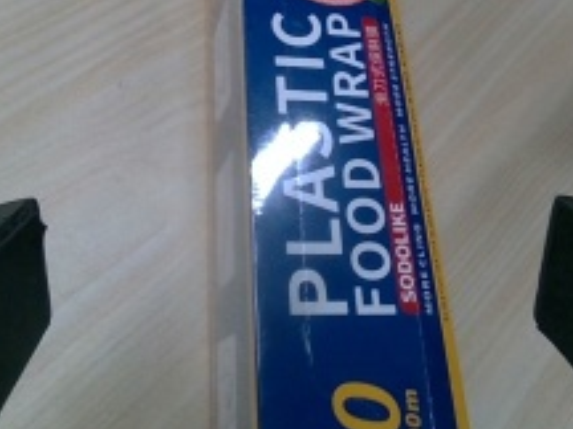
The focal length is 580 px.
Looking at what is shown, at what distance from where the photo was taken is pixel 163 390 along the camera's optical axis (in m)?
0.167

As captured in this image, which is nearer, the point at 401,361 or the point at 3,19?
the point at 401,361

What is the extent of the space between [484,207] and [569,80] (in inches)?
3.39

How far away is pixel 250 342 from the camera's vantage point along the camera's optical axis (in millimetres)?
130

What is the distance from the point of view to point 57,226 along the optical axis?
0.172 meters

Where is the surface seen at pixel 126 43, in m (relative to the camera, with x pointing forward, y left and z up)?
(0.199, 0.058, 0.061)

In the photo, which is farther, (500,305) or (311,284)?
(500,305)

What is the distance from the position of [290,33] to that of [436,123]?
9.7 centimetres

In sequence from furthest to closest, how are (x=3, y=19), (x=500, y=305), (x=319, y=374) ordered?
(x=500, y=305) → (x=3, y=19) → (x=319, y=374)

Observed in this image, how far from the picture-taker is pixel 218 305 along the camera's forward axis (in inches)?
6.66

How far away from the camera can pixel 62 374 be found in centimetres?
15.9

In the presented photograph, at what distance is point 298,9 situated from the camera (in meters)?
0.161

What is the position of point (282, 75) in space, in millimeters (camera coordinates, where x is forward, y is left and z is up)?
(152, 1, 37)

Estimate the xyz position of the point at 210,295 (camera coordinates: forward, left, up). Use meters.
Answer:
(0.180, 0.024, -0.025)

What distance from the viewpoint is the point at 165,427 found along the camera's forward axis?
0.538 feet

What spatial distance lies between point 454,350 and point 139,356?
8.7cm

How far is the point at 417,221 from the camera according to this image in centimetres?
14.9

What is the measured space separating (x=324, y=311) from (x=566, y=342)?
0.053 meters

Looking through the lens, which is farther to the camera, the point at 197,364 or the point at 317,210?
the point at 197,364

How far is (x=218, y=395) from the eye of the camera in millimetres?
165

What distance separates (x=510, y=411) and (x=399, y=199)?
0.327 ft

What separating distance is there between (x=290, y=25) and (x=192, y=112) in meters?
0.056

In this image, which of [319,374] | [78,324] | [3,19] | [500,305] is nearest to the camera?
[319,374]
